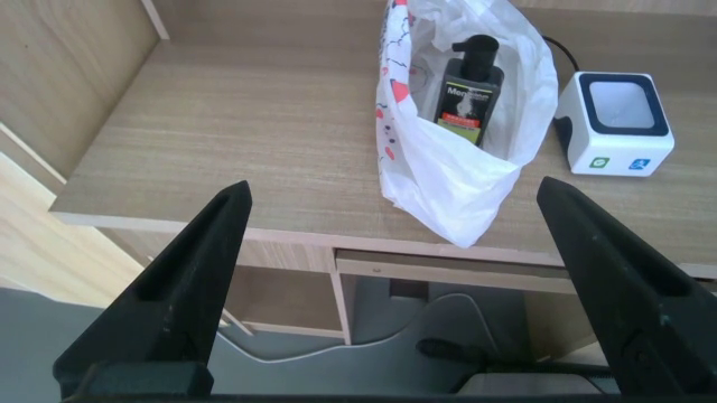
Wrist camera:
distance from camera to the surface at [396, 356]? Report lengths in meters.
0.982
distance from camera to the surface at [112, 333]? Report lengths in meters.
0.074
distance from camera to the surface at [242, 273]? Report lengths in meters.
0.958
